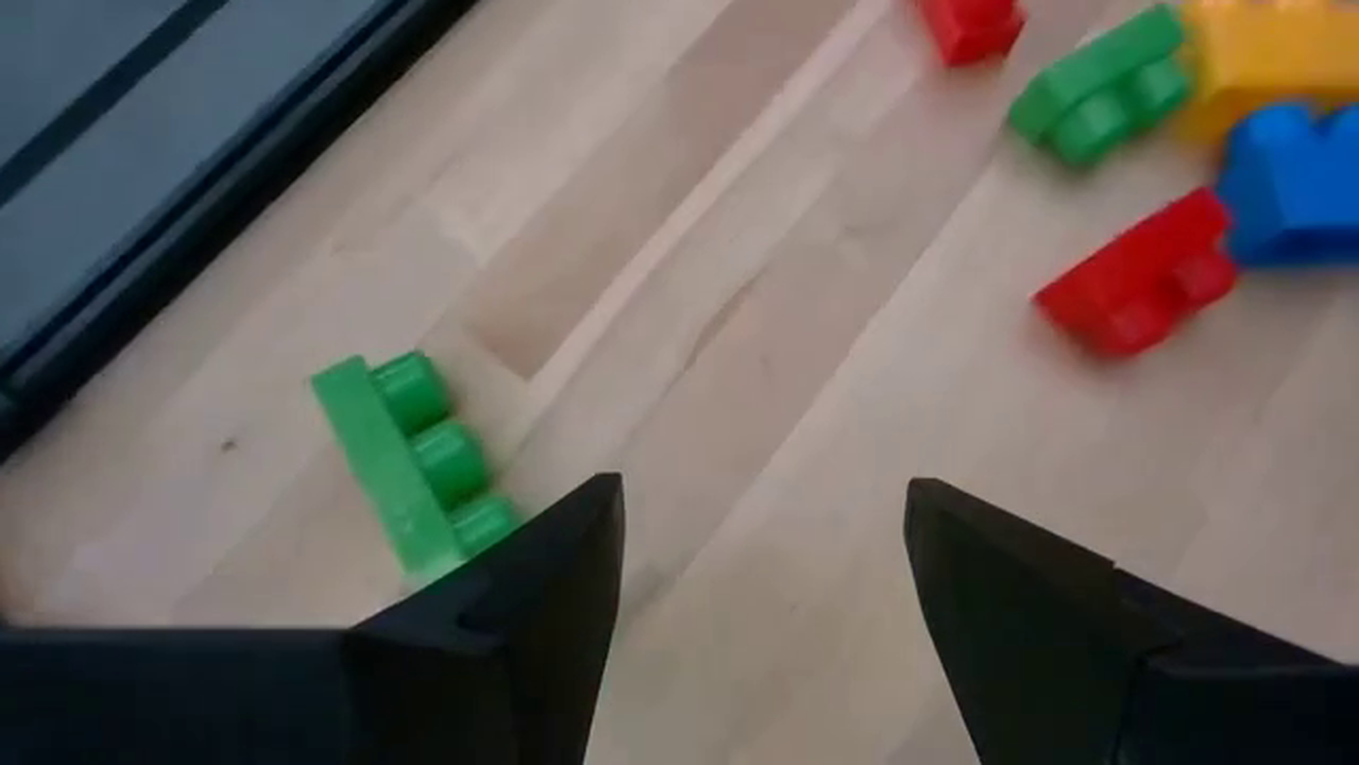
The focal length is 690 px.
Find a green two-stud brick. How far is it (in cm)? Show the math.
Pixel: (413, 449)
Opposite edges: (361, 484), (466, 428)
Apparent span = sqrt((466 - 361)^2 + (484 - 428)^2) = 119 px
Actual span: about 3.9 cm
Distance = focal length * actual span / apparent span = 690 * 3.9 / 119 = 22.6 cm
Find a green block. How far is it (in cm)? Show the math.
Pixel: (1115, 86)
Opposite edges: (1080, 49), (1133, 134)
Apparent span = sqrt((1133 - 1080)^2 + (134 - 49)^2) = 100 px
Actual span: about 4.1 cm
Distance = focal length * actual span / apparent span = 690 * 4.1 / 100 = 28.3 cm
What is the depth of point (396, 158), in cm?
30.4
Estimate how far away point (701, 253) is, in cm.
28.7
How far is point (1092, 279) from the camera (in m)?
0.249
